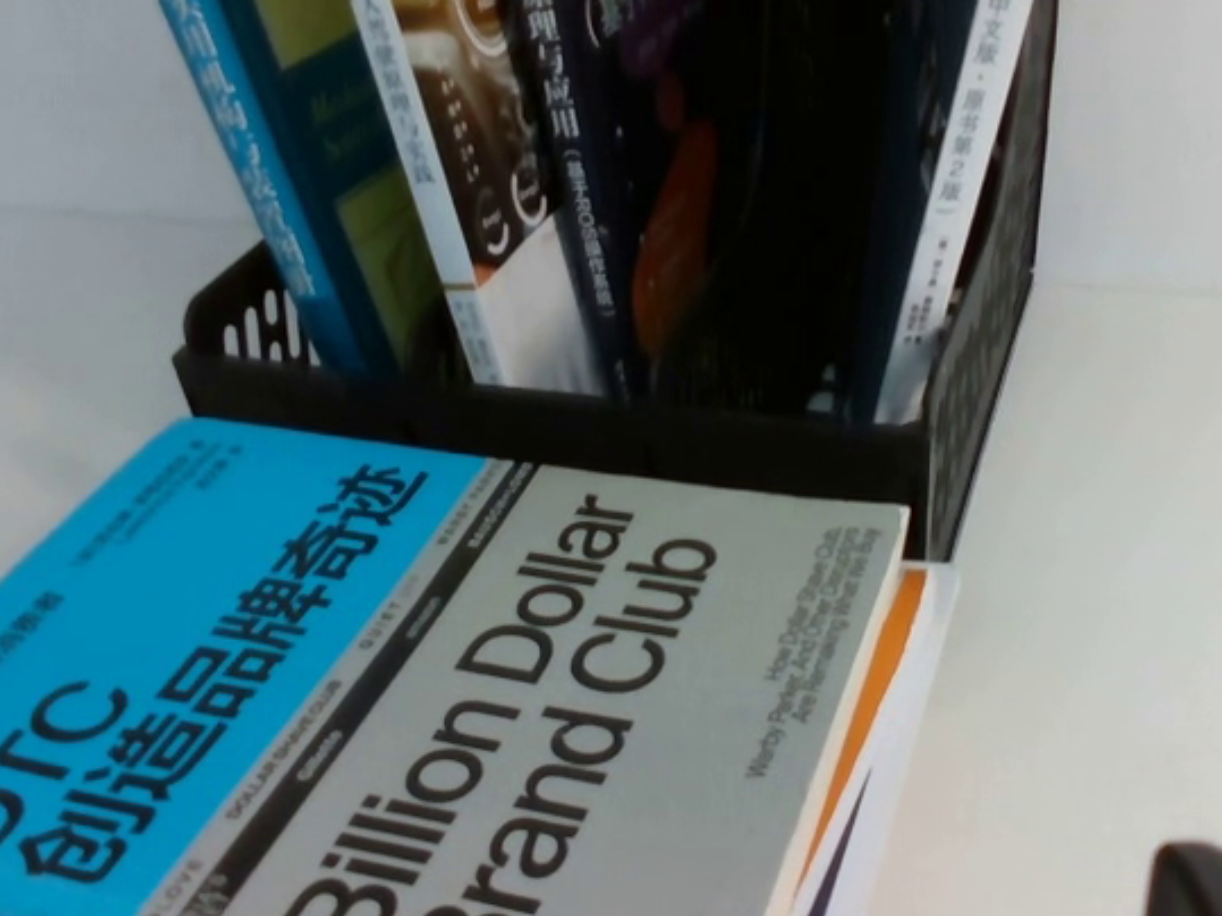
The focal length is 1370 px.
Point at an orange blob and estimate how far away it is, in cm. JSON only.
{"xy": [674, 225], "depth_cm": 51.1}
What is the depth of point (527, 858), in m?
0.290
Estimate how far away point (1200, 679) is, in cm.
42.9
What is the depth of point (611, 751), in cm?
31.1
